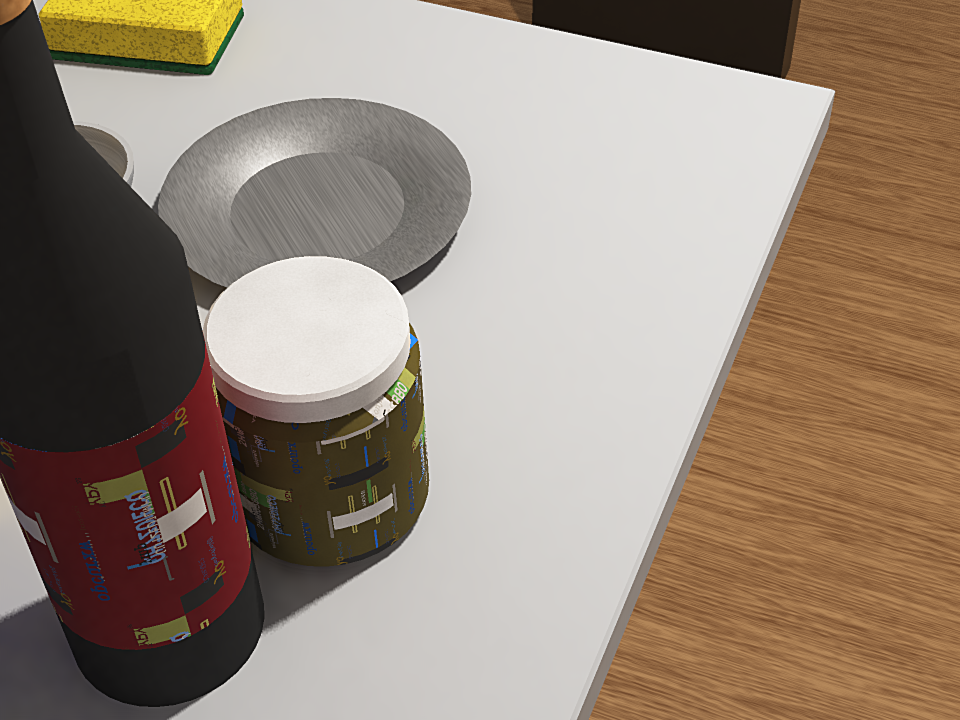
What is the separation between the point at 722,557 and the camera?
57.84 inches

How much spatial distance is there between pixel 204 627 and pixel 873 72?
172.2 cm

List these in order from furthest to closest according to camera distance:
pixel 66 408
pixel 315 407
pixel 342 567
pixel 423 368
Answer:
pixel 423 368 > pixel 342 567 > pixel 315 407 > pixel 66 408

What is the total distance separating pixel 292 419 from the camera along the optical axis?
1.723ft

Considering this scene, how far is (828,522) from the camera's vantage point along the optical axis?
1.497 meters

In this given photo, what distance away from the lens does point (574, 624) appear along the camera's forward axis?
571 millimetres

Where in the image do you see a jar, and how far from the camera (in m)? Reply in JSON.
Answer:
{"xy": [320, 408], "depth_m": 0.522}

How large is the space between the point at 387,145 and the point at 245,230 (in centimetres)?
9.2

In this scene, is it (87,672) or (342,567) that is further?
(342,567)

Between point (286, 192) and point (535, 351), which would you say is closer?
point (535, 351)

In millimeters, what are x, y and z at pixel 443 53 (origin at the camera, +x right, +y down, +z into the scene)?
(-21, -178, 842)

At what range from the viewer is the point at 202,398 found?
1.532 feet

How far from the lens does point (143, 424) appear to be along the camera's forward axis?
44.4 cm

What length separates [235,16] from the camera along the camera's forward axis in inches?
33.73

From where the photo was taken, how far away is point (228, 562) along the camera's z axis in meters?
0.520

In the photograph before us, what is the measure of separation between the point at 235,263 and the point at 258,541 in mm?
170

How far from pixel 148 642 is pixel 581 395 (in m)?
0.230

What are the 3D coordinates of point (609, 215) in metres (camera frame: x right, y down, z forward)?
(0.066, -0.074, 0.740)
